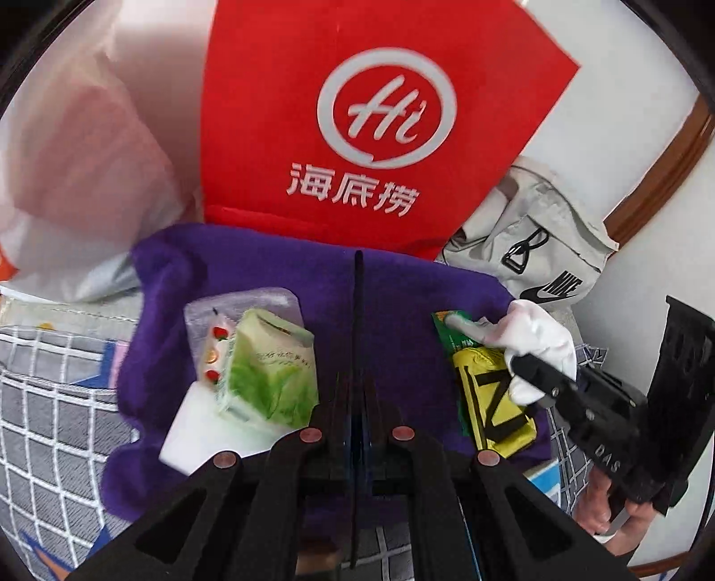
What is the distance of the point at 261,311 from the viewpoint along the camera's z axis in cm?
16.9

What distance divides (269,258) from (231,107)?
12.0cm

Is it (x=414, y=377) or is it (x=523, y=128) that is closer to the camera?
(x=523, y=128)

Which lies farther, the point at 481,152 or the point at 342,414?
the point at 481,152

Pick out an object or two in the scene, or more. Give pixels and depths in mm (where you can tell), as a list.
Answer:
- clear packet (215, 331)
- white block (197, 429): 111 mm
- blue box (543, 481): 155 mm
- beige Nike bag (545, 250): 259 mm
- green tissue pack (268, 371): 141 mm
- purple towel (393, 304): 254 mm

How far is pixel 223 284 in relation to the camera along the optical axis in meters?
0.192

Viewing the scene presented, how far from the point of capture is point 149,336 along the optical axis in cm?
13.8

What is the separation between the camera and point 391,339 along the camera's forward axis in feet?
0.781

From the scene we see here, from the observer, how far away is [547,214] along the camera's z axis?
0.230 metres

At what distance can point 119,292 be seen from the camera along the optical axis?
0.169 m

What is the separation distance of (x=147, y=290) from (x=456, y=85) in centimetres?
24.3

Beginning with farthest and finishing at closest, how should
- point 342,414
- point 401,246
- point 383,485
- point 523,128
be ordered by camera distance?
1. point 401,246
2. point 523,128
3. point 342,414
4. point 383,485

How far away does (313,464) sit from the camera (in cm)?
7.1

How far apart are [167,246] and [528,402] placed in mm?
285

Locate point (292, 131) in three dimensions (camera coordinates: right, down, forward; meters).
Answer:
(-0.037, -0.110, 0.139)

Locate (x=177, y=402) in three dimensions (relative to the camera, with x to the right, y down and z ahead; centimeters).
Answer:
(-10.6, 5.5, 13.4)

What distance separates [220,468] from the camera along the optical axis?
0.062 meters

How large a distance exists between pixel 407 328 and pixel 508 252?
15.1 cm
